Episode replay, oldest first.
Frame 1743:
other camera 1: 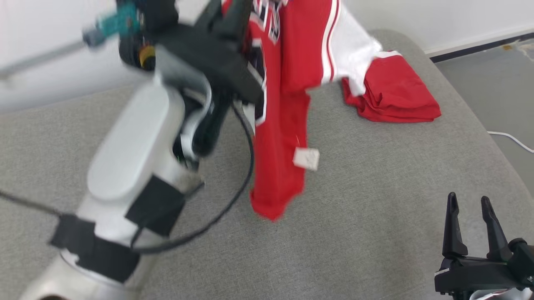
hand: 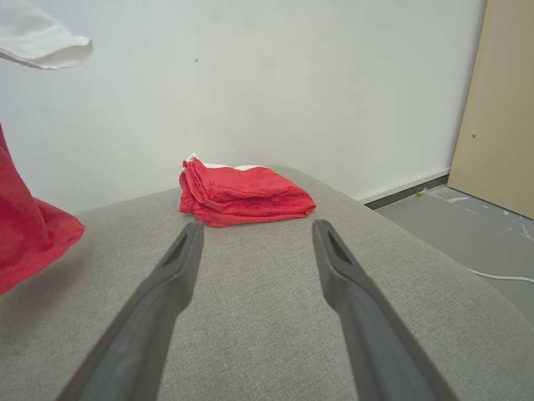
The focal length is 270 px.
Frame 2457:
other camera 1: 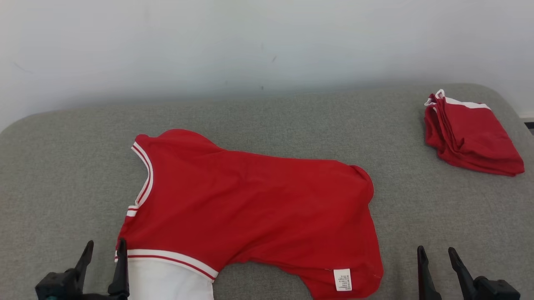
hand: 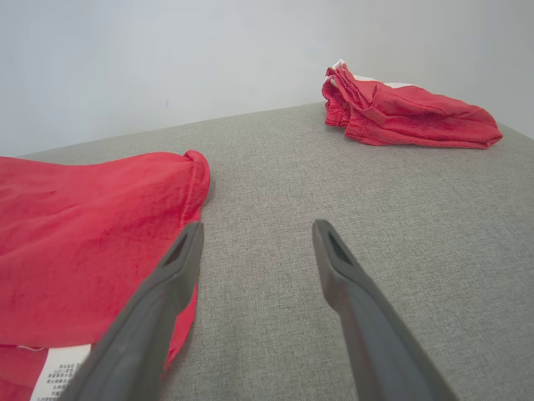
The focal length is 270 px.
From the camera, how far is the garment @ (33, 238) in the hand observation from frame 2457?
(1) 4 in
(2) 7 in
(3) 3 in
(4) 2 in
(2)
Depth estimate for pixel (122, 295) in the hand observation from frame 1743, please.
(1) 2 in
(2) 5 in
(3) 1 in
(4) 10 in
(4)
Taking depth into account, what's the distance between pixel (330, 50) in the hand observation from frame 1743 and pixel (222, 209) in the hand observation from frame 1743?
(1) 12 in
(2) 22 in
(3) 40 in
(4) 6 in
(2)
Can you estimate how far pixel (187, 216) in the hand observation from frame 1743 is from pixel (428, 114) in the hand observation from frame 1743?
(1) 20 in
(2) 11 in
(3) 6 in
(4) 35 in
(4)
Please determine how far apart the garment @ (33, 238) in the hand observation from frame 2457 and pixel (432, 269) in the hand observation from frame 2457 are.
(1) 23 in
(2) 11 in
(2)
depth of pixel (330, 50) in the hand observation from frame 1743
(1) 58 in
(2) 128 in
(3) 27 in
(3)
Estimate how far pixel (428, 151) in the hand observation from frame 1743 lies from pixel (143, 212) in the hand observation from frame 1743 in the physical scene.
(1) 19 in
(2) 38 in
(2)
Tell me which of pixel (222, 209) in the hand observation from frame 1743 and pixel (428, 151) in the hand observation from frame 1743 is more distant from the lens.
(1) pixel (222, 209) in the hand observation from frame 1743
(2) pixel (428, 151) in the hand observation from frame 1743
(2)
